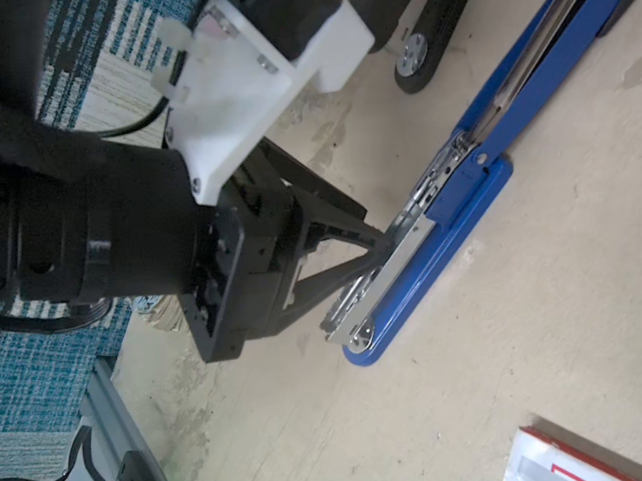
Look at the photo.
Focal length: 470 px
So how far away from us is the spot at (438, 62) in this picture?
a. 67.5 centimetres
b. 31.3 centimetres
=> b.
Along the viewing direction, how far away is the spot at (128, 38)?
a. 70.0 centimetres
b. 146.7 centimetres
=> a.
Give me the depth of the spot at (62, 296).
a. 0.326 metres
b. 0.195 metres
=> b.
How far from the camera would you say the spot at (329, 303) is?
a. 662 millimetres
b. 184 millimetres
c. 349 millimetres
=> c.
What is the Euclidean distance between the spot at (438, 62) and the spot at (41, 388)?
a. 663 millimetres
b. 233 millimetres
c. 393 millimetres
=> a.
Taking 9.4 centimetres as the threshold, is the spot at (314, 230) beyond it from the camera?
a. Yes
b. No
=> a.
